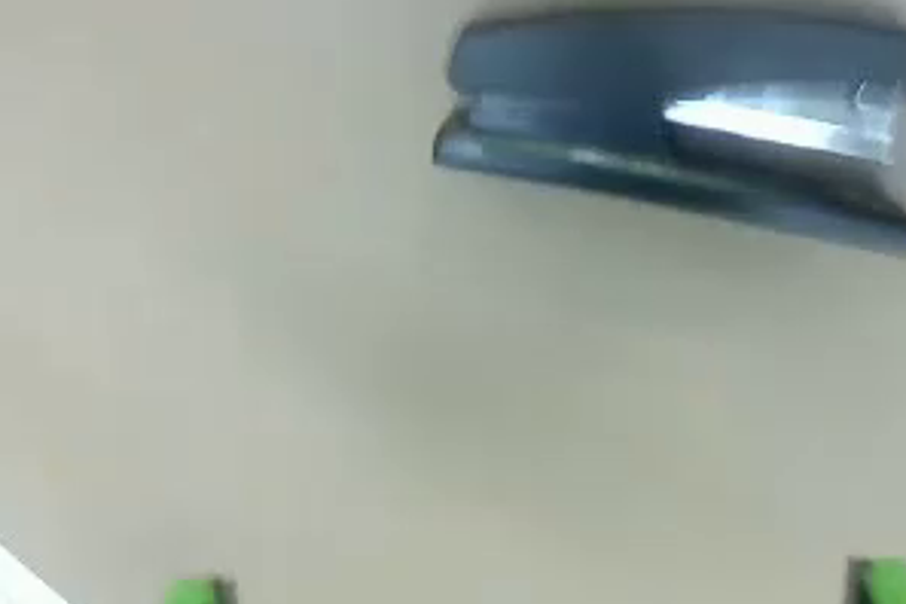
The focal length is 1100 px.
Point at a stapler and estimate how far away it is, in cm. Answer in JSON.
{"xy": [684, 132], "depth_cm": 25.2}
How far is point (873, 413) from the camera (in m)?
0.30
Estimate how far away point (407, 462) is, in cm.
31.3
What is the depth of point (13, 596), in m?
0.53
